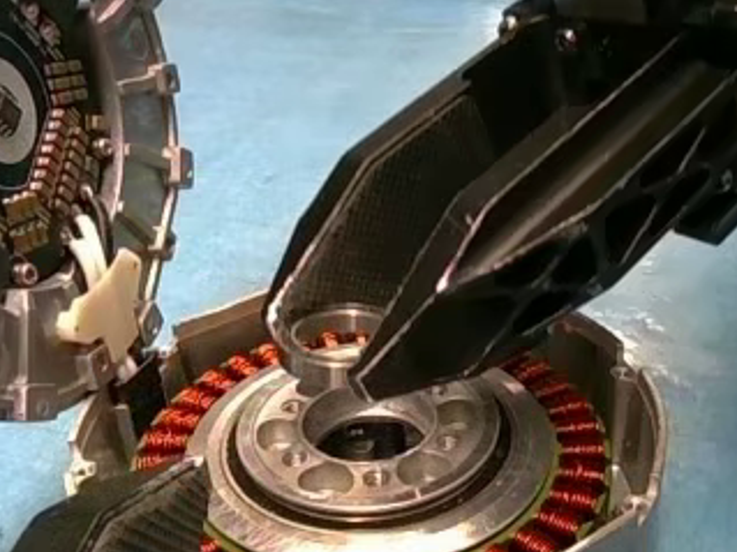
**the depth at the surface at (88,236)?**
~15.8 centimetres.

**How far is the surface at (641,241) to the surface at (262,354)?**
~7.7 centimetres.

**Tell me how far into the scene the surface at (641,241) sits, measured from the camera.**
~12.9 centimetres.

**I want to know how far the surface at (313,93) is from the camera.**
~40.7 centimetres.

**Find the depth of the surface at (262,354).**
~17.5 centimetres.

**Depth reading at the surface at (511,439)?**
~14.6 centimetres.

